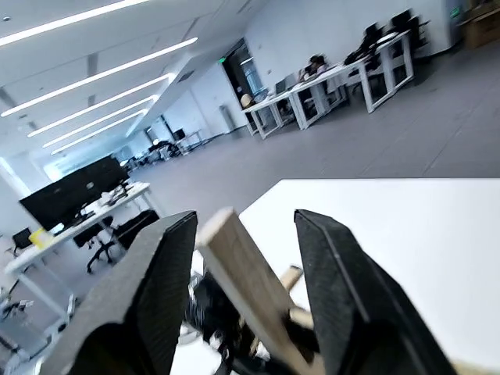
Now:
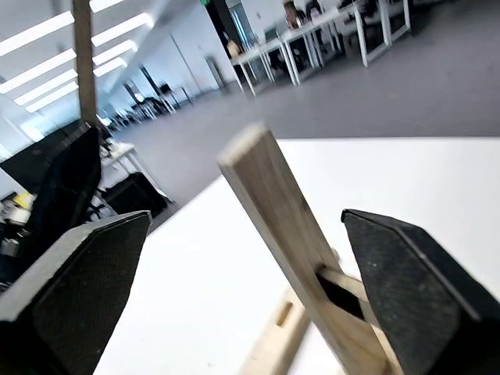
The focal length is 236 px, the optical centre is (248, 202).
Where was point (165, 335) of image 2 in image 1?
out of view
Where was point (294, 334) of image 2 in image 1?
out of view
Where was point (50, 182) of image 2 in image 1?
moved
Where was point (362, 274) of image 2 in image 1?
on the gripper
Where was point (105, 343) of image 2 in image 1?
on the gripper
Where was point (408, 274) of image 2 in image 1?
on the gripper
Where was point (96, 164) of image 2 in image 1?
moved
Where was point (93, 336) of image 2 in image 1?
on the gripper
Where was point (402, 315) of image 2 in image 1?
on the gripper
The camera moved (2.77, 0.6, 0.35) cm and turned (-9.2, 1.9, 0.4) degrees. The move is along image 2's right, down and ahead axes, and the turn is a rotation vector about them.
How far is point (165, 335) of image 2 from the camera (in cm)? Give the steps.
Match in image 1: out of view, so can't triangulate
Depth ≈ 33.7 cm
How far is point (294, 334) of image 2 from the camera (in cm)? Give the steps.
Match in image 1: out of view, so can't triangulate
Depth ≈ 24.6 cm
